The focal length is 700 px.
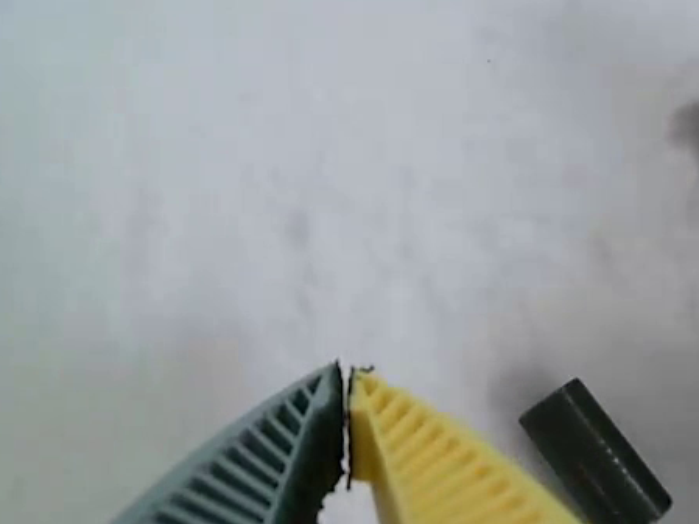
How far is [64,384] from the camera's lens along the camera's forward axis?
17.4 centimetres

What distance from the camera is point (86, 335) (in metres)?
0.177

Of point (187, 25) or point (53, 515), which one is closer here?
point (53, 515)

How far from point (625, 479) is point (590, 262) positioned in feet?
0.176

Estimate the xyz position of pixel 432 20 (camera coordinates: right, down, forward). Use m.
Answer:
(0.024, -0.070, 0.200)

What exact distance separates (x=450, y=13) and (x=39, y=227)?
12.7 centimetres

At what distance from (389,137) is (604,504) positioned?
0.104 metres

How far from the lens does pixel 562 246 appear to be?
0.579 ft

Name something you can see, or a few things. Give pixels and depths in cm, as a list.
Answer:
- lone sleeve (592, 461): 14.9 cm

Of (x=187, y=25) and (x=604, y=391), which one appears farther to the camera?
(x=187, y=25)

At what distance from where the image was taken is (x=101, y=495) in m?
0.165

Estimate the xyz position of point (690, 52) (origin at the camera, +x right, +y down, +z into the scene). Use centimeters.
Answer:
(9.5, -5.9, 19.1)

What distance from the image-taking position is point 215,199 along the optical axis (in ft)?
0.612

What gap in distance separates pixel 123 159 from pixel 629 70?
141mm

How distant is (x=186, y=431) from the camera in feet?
0.552

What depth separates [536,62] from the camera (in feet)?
0.634

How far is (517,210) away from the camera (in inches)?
7.10
